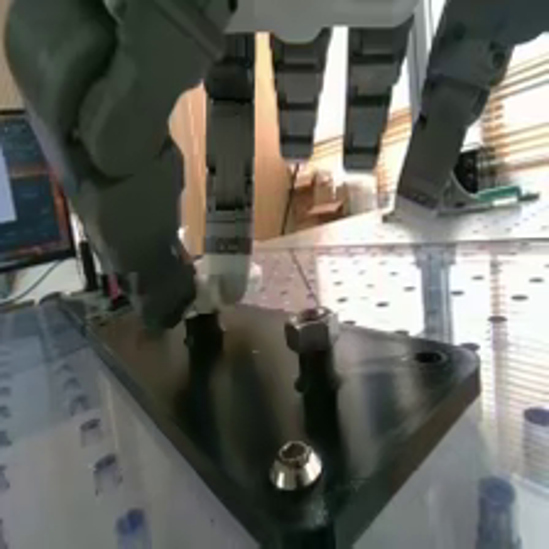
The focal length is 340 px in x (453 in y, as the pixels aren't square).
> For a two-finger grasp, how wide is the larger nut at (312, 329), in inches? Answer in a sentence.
The width across the larger nut at (312, 329) works out to 0.5 inches.
